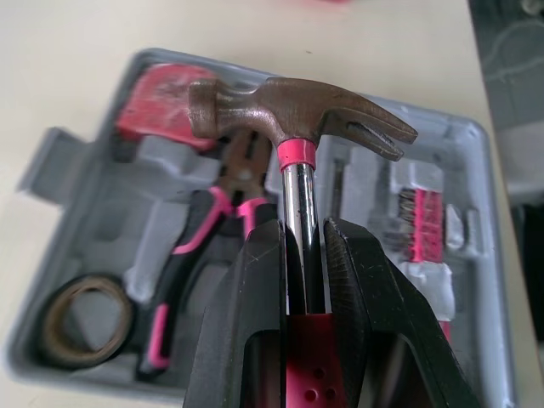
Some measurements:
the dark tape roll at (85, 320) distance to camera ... 16.6 cm
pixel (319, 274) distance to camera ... 9.4 cm
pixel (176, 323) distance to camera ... 17.2 cm
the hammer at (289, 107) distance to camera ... 10.8 cm
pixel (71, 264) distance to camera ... 17.3 cm
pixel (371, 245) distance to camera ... 7.8 cm
